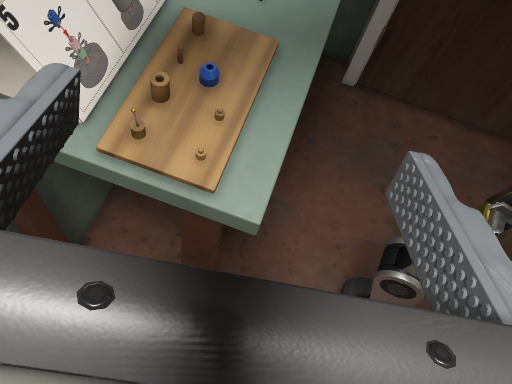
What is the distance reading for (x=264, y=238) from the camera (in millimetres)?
1397

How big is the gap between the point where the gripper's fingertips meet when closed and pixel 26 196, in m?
0.07

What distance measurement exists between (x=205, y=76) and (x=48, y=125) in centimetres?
43.2

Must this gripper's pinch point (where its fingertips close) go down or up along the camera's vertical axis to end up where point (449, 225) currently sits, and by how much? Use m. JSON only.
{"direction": "down", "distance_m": 0.028}

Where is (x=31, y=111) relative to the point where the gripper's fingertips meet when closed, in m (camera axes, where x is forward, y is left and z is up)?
(-0.040, 0.053, 0.001)

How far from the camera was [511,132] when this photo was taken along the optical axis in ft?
5.62

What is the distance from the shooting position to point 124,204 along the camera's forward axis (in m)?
1.38

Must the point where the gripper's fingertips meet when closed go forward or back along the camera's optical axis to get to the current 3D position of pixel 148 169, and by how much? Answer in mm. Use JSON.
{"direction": "forward", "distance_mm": 338}

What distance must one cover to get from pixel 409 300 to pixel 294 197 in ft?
2.14

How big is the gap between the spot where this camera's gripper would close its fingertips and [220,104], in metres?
0.40

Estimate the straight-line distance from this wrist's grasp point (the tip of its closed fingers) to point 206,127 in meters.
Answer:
0.38

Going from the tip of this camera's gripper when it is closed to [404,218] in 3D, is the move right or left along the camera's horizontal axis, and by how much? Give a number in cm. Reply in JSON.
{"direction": "right", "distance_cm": 5.2}

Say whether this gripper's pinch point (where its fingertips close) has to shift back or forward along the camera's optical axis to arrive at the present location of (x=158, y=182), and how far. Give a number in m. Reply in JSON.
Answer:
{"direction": "forward", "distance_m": 0.336}

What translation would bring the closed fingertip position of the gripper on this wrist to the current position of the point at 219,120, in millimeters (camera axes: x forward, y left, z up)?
(373, 40, 66)

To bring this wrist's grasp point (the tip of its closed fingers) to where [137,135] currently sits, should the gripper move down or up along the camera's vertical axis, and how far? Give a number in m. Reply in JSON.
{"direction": "up", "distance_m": 0.044}

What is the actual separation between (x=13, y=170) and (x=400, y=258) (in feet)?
2.71

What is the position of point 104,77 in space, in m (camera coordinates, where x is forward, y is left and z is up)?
(0.525, 0.180, 0.136)

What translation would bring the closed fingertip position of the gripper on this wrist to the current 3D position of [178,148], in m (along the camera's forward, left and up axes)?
(0.348, 0.085, 0.030)

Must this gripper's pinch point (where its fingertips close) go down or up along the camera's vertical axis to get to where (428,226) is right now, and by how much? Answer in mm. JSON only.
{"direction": "down", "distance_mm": 29}

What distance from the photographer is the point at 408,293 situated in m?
0.86
